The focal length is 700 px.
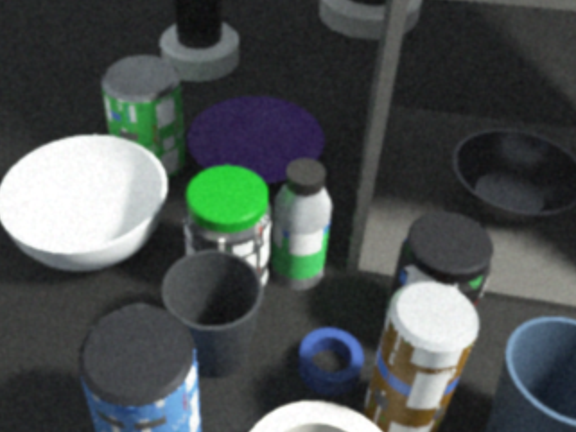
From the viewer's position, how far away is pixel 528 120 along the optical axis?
80.3cm

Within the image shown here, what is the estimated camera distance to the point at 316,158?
0.710 meters

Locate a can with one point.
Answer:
[142, 391]

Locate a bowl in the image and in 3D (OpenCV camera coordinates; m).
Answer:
[83,201], at (-0.200, -0.014, 0.668)

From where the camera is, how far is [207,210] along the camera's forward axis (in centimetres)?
53.4

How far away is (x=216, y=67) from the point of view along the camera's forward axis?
0.815m

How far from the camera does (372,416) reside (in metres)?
0.514

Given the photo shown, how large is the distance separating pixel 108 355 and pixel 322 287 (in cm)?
23.7

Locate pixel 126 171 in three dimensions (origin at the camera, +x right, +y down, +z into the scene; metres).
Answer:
(-0.156, -0.043, 0.665)

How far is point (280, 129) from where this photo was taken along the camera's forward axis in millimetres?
764

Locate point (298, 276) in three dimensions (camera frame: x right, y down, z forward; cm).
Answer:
(0.8, 5.2, 60.6)

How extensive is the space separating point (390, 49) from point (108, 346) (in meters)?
0.265

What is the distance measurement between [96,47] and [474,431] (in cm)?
62.7

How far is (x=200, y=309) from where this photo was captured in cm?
56.8

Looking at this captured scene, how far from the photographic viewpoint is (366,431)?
480 millimetres

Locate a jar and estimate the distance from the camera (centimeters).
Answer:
(228, 216), 53.1 centimeters
